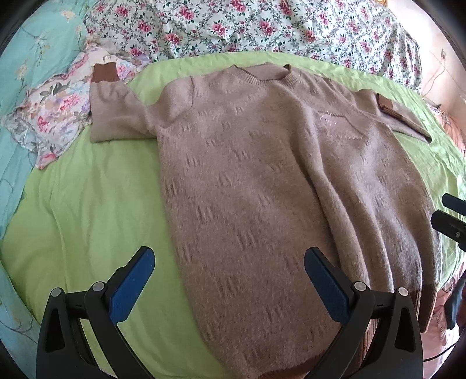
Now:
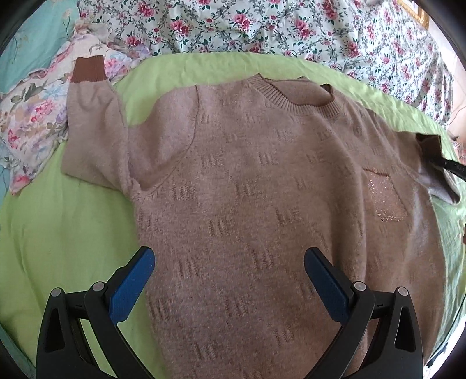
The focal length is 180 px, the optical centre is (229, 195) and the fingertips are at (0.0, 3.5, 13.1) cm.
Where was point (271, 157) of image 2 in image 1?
[244, 108]
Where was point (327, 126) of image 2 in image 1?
[285, 89]
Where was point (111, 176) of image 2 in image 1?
[138, 125]
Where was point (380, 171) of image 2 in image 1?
[336, 114]
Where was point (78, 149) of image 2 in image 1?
[106, 122]
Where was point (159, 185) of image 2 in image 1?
[173, 125]
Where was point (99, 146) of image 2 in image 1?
[125, 115]
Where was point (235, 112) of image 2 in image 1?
[219, 89]
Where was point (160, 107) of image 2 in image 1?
[167, 90]
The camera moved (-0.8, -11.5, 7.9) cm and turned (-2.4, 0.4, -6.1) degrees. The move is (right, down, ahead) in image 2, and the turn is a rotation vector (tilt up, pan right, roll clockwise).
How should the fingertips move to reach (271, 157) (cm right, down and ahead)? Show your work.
Match in image 1: (244, 108)
Lens distortion: too large to triangulate
Estimated depth ≈ 19.8 cm
Right of the camera ≈ 4.8 cm
Down from the camera ≈ -4.3 cm
Offset = (right, down, depth) - fingertips = (4.8, -4.3, 19.8) - (0.0, 3.5, 13.1) = (4.8, -7.8, 6.7) cm
Between the fingers? no
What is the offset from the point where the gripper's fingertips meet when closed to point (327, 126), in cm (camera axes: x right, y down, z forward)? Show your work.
Match in image 1: (285, 89)
Lens distortion: too large to triangulate
Estimated depth ≈ 22.1 cm
Right of the camera ≈ 14.3 cm
Down from the camera ≈ -10.0 cm
Offset = (right, down, depth) - fingertips = (14.3, -10.0, 22.1) - (0.0, 3.5, 13.1) = (14.3, -13.5, 9.0) cm
Between the fingers? no
